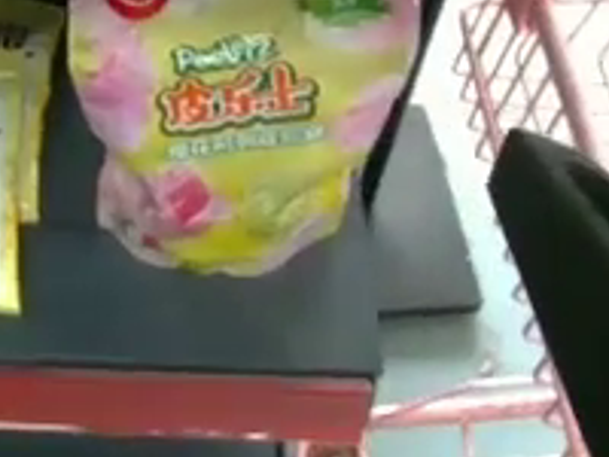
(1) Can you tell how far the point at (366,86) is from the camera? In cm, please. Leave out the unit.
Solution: 52.0
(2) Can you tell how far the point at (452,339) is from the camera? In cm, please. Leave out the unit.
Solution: 120.9
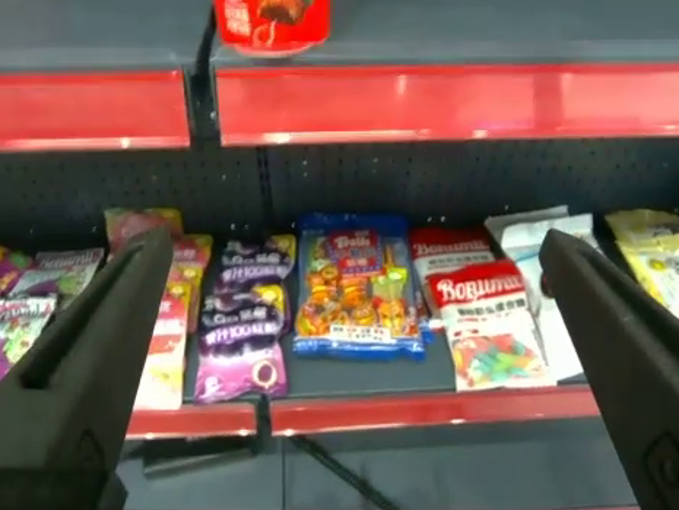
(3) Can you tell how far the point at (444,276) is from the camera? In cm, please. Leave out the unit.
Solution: 63.9
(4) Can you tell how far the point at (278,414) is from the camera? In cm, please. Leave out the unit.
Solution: 55.5
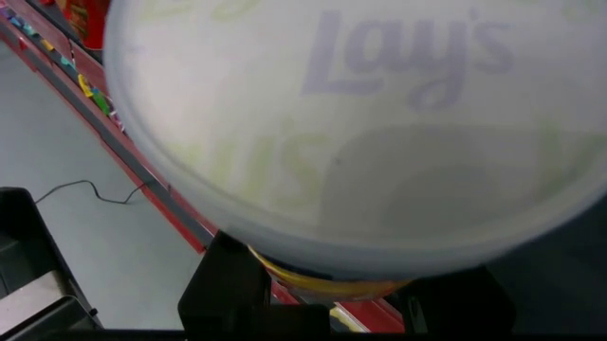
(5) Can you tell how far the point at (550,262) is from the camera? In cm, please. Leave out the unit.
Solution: 26.3
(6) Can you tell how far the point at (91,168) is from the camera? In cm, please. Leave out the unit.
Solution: 143.4
